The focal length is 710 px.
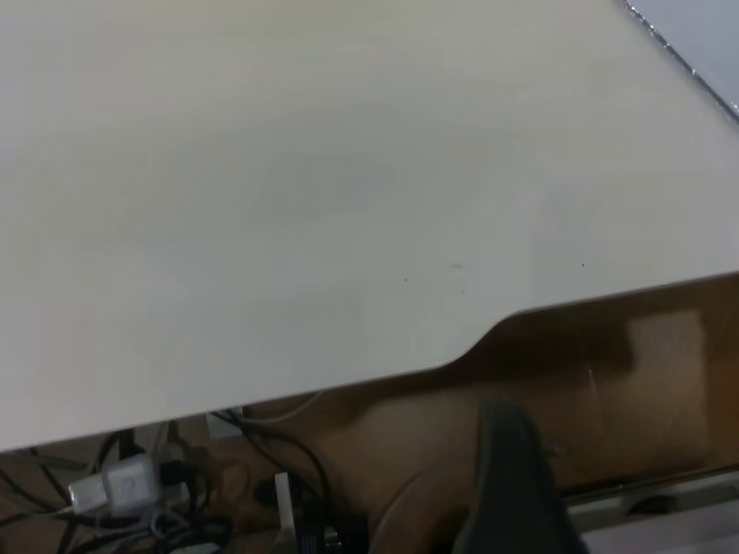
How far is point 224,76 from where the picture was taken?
18.60 inches

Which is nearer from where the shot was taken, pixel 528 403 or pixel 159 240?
pixel 159 240

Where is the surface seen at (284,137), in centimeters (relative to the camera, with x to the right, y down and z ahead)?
(-6.1, -9.7, 46.5)

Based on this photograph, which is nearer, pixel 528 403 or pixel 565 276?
pixel 565 276

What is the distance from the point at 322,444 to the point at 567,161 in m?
0.887

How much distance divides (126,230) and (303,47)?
0.168 metres

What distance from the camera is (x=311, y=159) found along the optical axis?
18.20 inches

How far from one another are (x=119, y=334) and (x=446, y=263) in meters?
0.207

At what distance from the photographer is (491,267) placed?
45.0cm

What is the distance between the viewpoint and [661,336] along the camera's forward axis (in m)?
1.309

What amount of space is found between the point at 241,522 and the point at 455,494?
370 mm

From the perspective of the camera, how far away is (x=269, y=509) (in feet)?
4.000

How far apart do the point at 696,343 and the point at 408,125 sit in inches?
40.75

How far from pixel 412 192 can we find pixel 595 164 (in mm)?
121

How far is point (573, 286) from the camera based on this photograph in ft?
1.472

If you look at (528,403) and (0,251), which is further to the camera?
(528,403)

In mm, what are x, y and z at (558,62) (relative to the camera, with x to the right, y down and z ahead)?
(122, -150, 479)

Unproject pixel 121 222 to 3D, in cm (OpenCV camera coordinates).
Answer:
(-16.2, -4.0, 45.2)

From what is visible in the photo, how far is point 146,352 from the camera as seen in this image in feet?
1.428

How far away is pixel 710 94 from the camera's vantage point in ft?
1.567

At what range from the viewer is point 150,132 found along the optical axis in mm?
464
